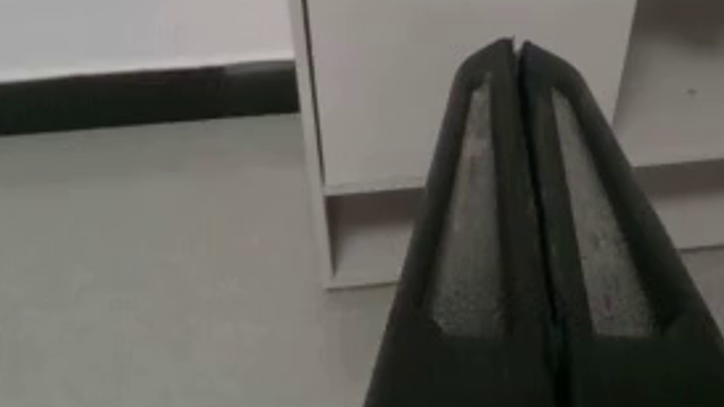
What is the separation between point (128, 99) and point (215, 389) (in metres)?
0.40

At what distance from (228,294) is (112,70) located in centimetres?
32.7

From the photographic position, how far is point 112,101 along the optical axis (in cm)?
111.1

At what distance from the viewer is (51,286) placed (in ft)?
3.27

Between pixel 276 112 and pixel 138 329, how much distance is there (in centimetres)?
33.4

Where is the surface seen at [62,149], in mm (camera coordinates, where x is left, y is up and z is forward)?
(373, 72, 1121)

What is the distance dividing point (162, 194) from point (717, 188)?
26.34 inches

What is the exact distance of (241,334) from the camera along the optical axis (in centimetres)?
95.0

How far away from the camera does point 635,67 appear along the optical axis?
938mm

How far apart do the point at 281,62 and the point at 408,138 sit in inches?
13.64

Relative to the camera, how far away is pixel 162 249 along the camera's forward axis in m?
1.02

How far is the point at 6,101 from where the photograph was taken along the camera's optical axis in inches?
43.27

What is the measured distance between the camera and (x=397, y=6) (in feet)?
2.24

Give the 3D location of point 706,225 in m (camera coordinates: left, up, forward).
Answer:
(-0.401, -0.026, 0.977)

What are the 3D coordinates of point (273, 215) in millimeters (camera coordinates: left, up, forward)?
(102, -11, 1042)

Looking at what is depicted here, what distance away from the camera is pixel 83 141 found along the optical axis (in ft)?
3.69

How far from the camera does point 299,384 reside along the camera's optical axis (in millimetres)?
910
